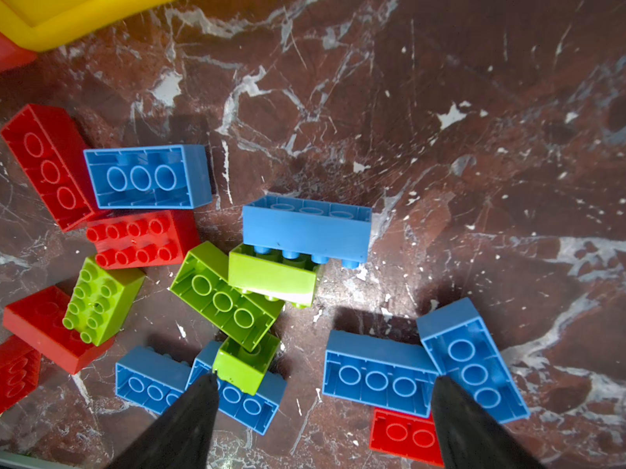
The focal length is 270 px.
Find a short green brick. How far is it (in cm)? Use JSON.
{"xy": [240, 365], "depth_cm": 16.3}
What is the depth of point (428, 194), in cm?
14.3
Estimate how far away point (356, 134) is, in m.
0.14
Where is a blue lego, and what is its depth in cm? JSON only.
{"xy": [324, 230], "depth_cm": 12.7}
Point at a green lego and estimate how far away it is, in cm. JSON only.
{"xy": [105, 292], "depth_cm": 18.2}
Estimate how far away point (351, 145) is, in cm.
14.3
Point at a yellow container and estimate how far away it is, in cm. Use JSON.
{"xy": [39, 25], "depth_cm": 12.0}
